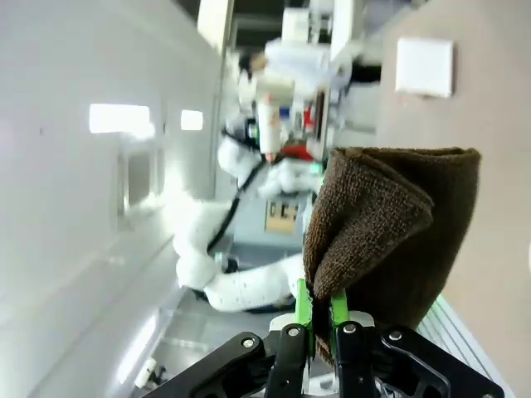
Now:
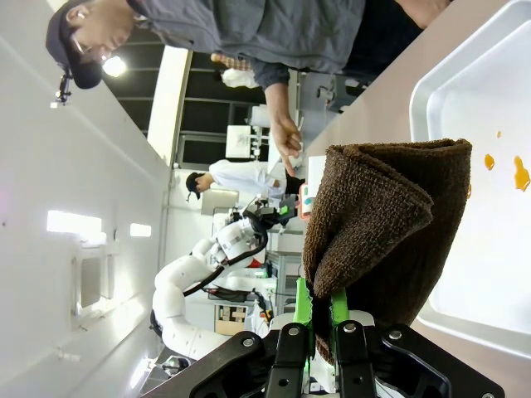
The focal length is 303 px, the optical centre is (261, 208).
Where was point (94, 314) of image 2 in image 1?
[142, 212]
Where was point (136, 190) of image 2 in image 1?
[186, 81]
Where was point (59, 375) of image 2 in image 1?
[105, 277]
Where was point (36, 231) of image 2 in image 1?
[78, 131]
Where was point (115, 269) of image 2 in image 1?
[165, 164]
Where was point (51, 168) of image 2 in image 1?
[90, 67]
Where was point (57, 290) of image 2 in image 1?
[103, 191]
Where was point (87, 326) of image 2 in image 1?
[134, 225]
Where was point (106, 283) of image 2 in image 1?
[156, 179]
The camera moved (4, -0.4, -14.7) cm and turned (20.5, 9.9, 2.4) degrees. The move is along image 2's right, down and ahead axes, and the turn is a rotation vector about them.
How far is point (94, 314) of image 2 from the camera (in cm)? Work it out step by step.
Match in image 1: (142, 212)
Lens distortion: too large to triangulate
Depth ≈ 267.6 cm
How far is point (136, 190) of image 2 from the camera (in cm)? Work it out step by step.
Match in image 1: (186, 81)
Lens distortion: too large to triangulate
Depth ≈ 409.1 cm
